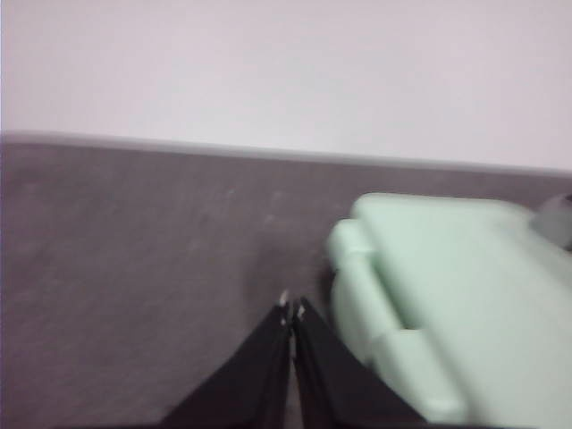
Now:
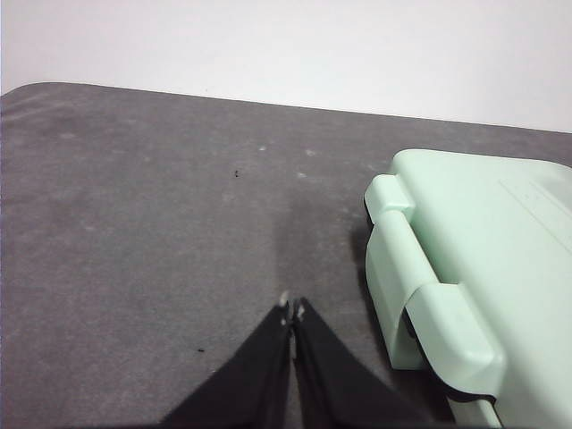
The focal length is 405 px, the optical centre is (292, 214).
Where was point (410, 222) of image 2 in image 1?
[373, 265]
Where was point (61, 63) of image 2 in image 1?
[23, 112]
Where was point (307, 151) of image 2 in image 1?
[274, 194]
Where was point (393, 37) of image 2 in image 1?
[350, 85]
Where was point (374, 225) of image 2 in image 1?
[338, 270]
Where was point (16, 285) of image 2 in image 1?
out of view
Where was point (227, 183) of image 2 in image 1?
[195, 230]
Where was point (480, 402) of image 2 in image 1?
out of view
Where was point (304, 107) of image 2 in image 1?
[269, 150]
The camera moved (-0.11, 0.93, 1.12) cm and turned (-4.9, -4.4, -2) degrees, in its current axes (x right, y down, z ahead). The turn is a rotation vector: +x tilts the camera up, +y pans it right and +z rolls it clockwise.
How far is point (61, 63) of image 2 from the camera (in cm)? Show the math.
Match in image 1: (23, 112)
Lens distortion: small
With the camera's turn undone = (23, 112) rotated by (4.9, 4.4, 2) degrees = (64, 71)
Shift in y = 71 - 63 = 8 px, too small to triangulate
Depth ≈ 63.1 cm
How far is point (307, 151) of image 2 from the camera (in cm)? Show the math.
Match in image 1: (274, 194)
Lens distortion: small
With the camera's turn undone = (274, 194) rotated by (4.9, 4.4, 2) degrees = (306, 159)
Shift in y = 159 - 151 = 8 px, too small to triangulate
Depth ≈ 53.7 cm
